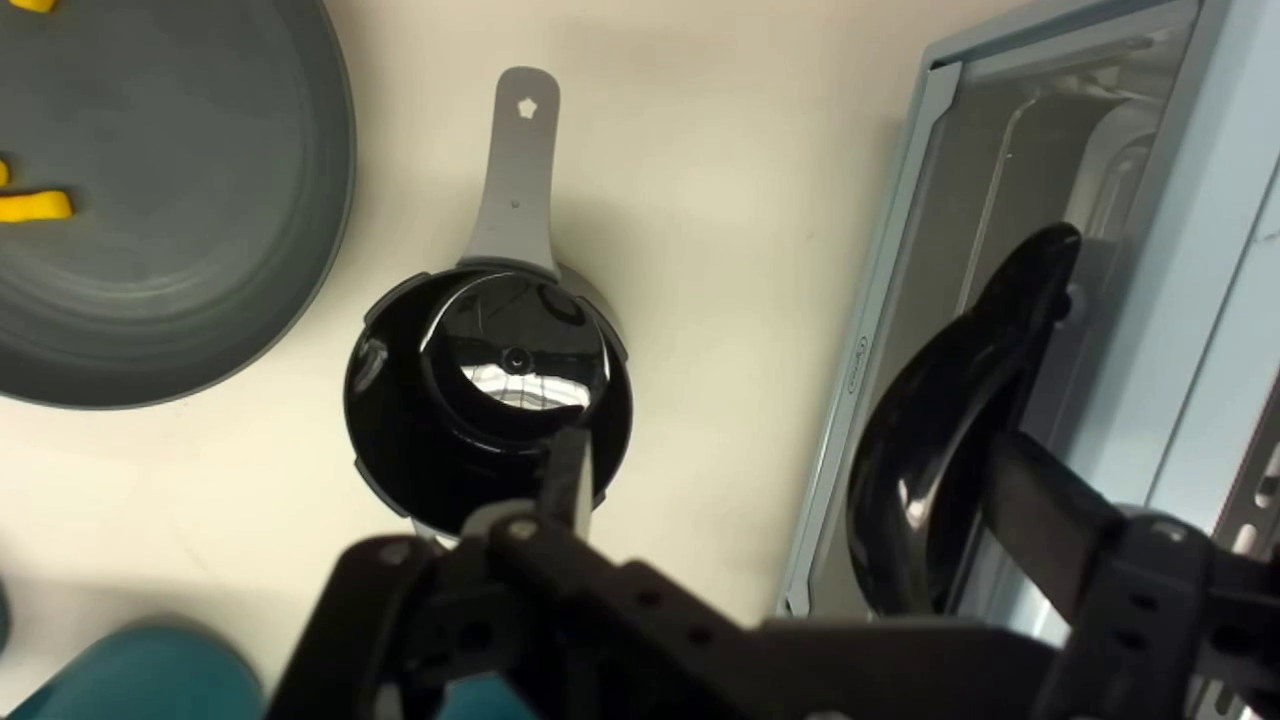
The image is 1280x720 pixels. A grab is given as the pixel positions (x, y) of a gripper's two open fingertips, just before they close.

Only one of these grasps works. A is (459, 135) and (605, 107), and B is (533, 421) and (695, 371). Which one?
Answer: A

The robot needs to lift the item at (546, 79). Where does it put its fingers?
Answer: [[464, 171], [592, 229]]

